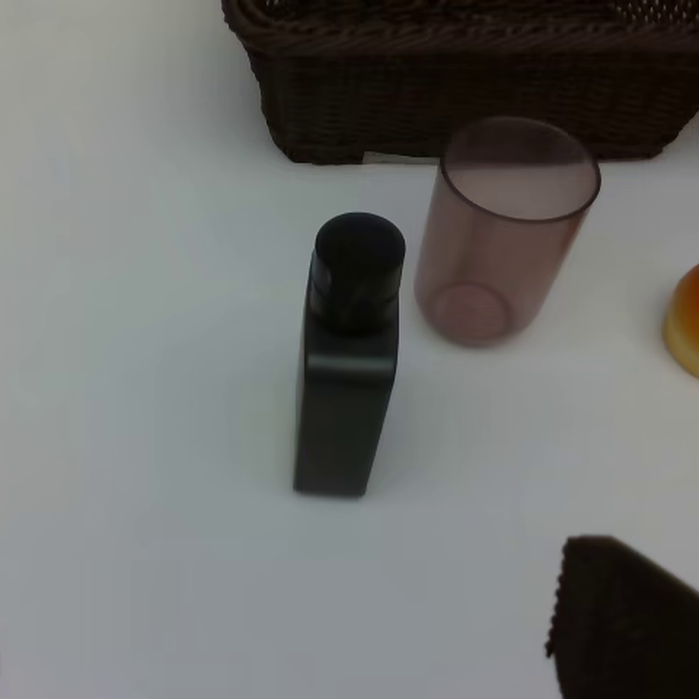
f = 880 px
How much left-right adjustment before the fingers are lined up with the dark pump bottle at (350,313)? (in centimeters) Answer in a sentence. To be in line with the dark pump bottle at (350,313), the fingertips should slide 3.3 cm to the right.
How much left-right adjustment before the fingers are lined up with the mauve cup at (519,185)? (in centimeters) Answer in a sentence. To be in line with the mauve cup at (519,185), the fingertips should slide 12.0 cm to the right.
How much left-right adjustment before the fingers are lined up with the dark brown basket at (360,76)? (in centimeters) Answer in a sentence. To be in line with the dark brown basket at (360,76), the fingertips should slide 5.5 cm to the right.
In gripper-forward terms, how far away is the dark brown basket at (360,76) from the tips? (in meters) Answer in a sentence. The approach depth from the fingertips to the dark brown basket at (360,76) is about 0.361 m.
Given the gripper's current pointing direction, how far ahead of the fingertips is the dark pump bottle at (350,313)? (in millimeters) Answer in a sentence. Ignoring sideways offset, the dark pump bottle at (350,313) is ahead of the fingertips along the approach axis by 185 mm.
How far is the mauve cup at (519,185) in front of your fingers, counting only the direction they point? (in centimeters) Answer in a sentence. Measured along the approach axis, the fingertips are short of the mauve cup at (519,185) by 29.5 cm.
